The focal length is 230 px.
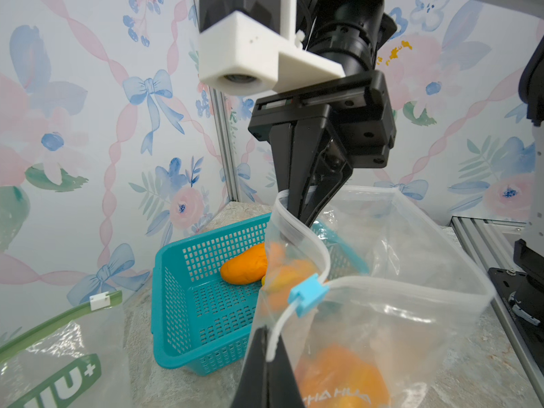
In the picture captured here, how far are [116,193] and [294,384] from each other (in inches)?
21.57

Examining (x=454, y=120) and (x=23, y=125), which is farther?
(x=454, y=120)

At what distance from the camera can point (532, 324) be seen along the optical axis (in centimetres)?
38.9

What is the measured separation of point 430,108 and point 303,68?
24.16 inches

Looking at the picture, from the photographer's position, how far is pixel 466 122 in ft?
1.865

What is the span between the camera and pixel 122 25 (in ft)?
1.546

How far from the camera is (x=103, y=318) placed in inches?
7.53

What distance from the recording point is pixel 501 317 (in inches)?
16.40

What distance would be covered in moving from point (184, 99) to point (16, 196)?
424 mm

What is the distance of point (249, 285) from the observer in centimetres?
51.6

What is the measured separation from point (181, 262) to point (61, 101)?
0.347 metres

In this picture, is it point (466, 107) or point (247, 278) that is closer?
point (247, 278)

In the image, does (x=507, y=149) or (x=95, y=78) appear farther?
(x=507, y=149)

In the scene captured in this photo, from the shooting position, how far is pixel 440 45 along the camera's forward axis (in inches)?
20.65

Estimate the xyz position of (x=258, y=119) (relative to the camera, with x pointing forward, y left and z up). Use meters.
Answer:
(0.179, 0.011, 0.062)

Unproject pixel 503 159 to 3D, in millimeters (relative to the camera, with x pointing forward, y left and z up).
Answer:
(578, -575, 102)

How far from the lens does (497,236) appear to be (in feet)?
1.934
